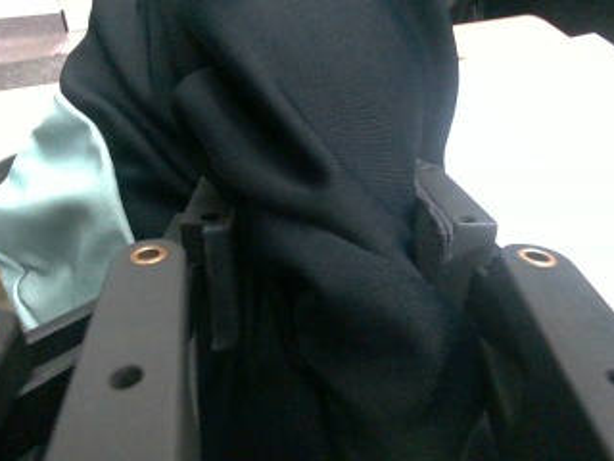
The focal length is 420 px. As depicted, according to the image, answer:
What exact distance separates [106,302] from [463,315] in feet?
0.22

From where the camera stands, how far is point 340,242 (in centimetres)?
8.3

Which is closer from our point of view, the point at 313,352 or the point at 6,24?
the point at 313,352

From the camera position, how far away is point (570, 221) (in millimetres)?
367

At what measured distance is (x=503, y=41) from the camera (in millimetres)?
591

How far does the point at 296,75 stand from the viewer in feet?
0.29

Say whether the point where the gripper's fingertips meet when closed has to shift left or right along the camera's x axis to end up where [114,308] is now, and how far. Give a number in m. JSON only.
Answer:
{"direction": "left", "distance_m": 0.035}

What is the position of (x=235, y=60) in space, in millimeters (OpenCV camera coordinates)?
(-15, -35, 84)

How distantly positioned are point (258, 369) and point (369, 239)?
0.04 m

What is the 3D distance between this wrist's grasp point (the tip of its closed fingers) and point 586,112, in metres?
0.51

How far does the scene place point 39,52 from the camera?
1416 millimetres

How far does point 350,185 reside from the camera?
0.280 feet

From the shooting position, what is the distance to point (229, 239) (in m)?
0.09

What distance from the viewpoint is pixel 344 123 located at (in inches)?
3.54

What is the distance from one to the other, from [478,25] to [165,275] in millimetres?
674

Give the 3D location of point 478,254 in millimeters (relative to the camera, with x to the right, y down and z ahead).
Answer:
(34, 5, 85)

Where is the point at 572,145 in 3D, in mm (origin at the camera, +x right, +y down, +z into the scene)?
(276, -89, 440)

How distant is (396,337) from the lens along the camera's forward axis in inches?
3.14

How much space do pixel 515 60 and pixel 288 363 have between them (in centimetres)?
56.3

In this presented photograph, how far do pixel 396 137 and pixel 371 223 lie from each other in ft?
0.08

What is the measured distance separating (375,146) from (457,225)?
25 mm

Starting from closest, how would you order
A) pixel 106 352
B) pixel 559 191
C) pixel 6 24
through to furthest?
pixel 106 352
pixel 559 191
pixel 6 24

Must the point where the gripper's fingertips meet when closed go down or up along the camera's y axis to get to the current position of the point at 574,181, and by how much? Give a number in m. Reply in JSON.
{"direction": "up", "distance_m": 0.049}

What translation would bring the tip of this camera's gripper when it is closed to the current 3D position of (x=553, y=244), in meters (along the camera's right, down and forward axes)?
(0.195, 0.010, 0.233)

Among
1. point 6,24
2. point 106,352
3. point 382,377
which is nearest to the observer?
point 106,352

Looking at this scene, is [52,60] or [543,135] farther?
[52,60]
